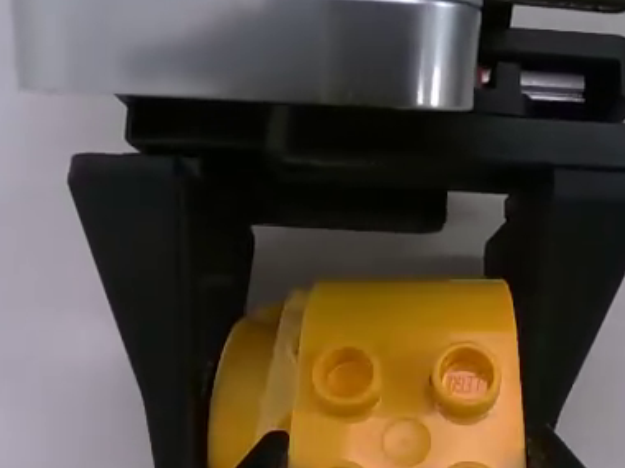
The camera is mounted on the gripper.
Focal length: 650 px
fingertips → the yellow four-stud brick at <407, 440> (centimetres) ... 1.0
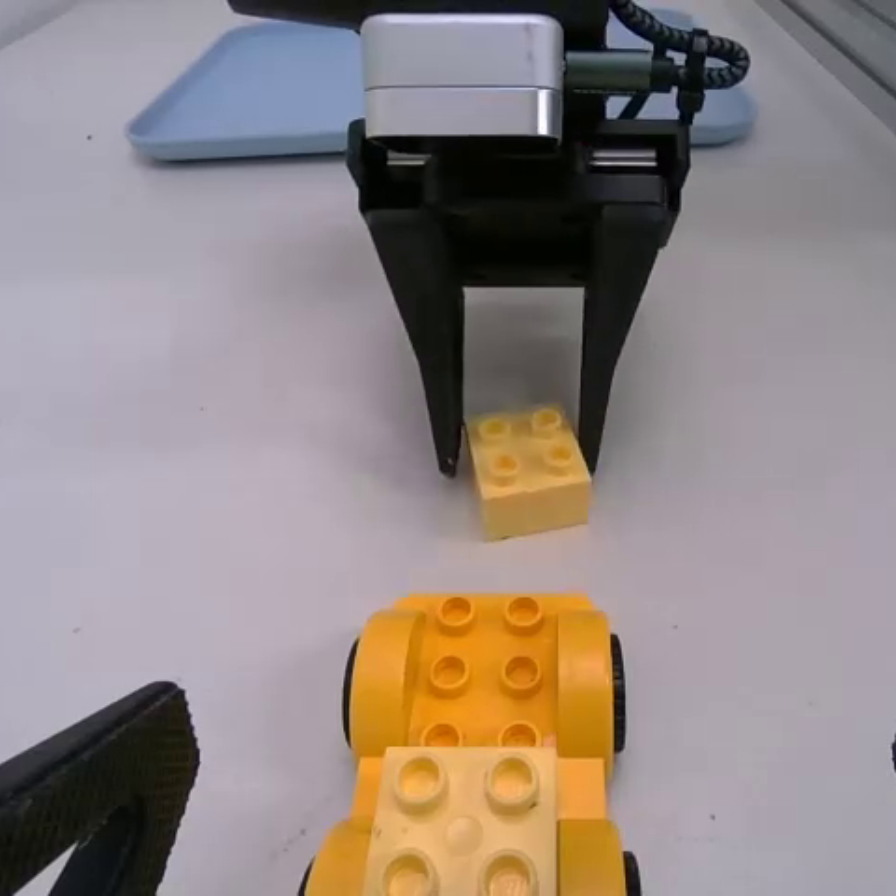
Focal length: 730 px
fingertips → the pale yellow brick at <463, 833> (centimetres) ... 4.4
